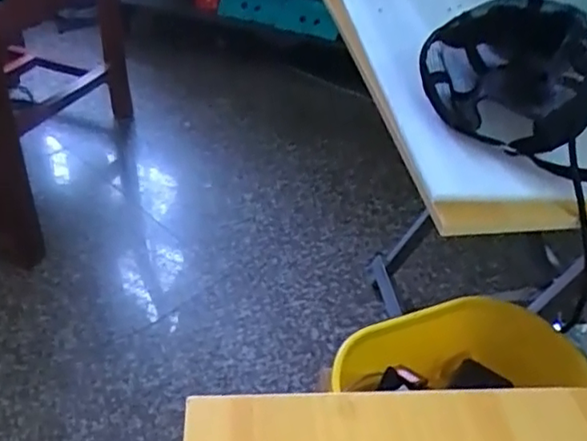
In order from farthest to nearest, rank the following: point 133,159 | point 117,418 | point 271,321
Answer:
point 133,159 > point 271,321 > point 117,418

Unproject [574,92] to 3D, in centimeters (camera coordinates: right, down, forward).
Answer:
(24.2, -11.1, 53.6)

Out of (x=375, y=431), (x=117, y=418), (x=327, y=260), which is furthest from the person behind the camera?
(x=327, y=260)

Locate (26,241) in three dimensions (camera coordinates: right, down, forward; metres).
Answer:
(-0.518, 0.041, 1.162)

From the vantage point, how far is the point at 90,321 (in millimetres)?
1051

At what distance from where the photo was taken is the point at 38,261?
114.0 centimetres

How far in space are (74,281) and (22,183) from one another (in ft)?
0.694

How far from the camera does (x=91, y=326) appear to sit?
3.420 ft

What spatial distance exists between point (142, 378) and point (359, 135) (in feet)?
2.579

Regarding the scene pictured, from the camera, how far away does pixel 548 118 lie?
0.525m

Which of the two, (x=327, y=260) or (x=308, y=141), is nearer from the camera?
(x=327, y=260)

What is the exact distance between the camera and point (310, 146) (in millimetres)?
1449

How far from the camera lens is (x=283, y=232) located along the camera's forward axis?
49.13 inches

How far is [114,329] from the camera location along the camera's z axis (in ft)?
3.450

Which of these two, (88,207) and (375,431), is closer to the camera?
(375,431)

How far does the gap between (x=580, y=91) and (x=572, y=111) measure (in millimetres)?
22

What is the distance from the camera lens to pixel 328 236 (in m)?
1.248

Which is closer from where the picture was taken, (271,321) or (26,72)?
(271,321)

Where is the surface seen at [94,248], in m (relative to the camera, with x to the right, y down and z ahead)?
(-0.392, 0.055, 1.192)

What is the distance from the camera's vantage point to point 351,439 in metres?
0.338

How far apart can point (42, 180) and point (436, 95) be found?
3.526ft

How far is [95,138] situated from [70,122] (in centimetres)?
7.6

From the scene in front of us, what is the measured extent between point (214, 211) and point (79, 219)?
0.299 metres
